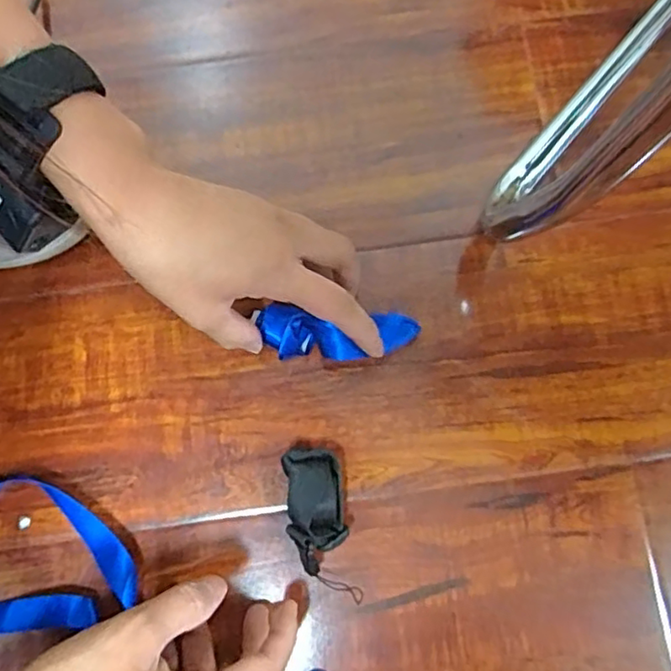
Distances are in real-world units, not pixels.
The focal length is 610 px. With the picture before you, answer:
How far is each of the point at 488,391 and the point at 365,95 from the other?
20.7cm

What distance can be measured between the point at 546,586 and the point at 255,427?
0.185 metres

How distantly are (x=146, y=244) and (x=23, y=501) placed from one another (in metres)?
0.184

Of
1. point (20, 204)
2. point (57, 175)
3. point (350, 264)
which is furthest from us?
point (350, 264)

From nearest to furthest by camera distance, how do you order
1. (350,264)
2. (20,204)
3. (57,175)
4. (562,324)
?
(57,175), (20,204), (350,264), (562,324)

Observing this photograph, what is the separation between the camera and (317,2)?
0.418m

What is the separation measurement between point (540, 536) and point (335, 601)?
120 mm

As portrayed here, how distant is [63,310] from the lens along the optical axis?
376 millimetres

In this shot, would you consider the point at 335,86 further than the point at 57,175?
Yes

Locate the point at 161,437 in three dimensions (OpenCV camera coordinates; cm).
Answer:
(-10.2, 6.0, 35.9)

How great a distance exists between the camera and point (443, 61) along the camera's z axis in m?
0.407

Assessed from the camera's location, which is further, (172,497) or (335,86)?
(335,86)

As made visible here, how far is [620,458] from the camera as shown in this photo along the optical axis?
1.159 ft

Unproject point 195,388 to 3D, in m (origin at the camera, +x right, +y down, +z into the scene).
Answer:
(-0.083, 0.032, 0.365)

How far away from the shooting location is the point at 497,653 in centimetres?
33.0

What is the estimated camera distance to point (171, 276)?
279 millimetres

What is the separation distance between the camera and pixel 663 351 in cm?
36.5

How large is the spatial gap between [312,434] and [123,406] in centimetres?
11.3

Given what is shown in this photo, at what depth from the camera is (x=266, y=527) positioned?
0.348 meters

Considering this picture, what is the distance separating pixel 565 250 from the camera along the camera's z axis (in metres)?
0.378

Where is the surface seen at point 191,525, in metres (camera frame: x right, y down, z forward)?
(-0.082, 0.108, 0.348)

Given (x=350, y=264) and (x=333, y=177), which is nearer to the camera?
(x=350, y=264)

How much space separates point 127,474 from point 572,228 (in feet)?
1.002
